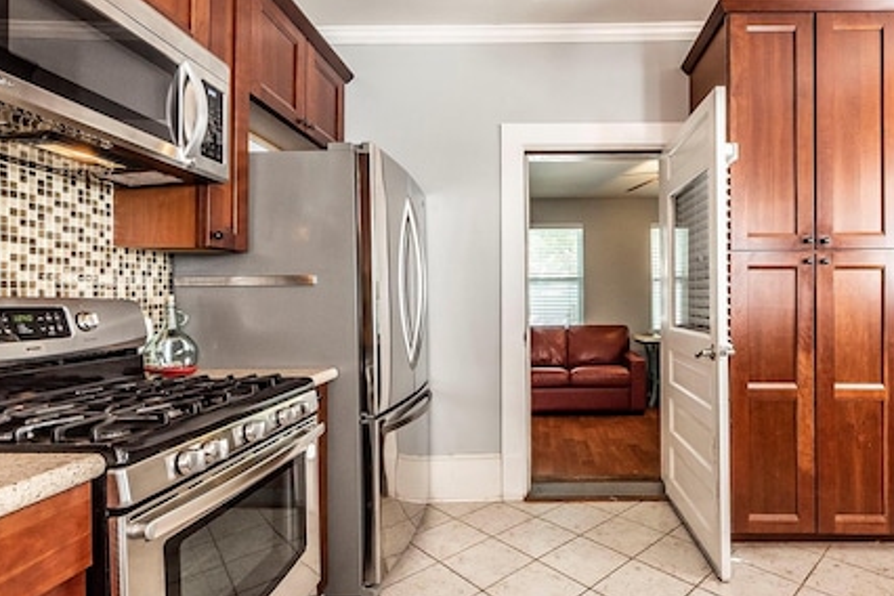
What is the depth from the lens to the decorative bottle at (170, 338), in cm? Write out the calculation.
Edge pixels: (171, 300), (171, 376)
Real span parallel to the image plane ≈ 24.6 cm
Span in the image = 376 - 300 = 76 px
Focal length ≈ 530 px
Depth = focal length · real span / span in the image = 530 · 24.6 / 76 = 171.6 cm
